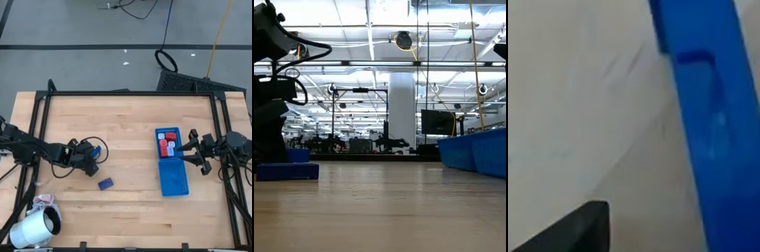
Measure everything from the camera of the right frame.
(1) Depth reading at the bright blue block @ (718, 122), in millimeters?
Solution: 90 mm
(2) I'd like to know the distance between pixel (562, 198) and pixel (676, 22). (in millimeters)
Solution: 52 mm
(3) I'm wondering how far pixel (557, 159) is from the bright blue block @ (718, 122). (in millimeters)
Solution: 49 mm
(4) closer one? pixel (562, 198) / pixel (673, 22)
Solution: pixel (673, 22)
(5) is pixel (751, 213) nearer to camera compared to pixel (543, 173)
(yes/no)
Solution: yes
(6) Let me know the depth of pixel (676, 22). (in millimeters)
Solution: 94 mm
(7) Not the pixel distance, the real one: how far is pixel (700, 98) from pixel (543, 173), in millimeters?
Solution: 50 mm
